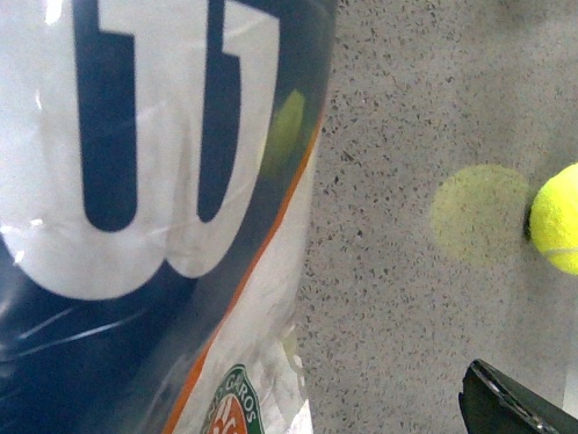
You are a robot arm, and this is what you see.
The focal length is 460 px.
In the left-right direction, the tennis ball seen at (562, 211) is displaced from the claw by 18.7 centimetres right.
The forward offset of the tennis ball seen at (562, 211) from the gripper's fingertips along the tool axis is 17.0 centimetres.
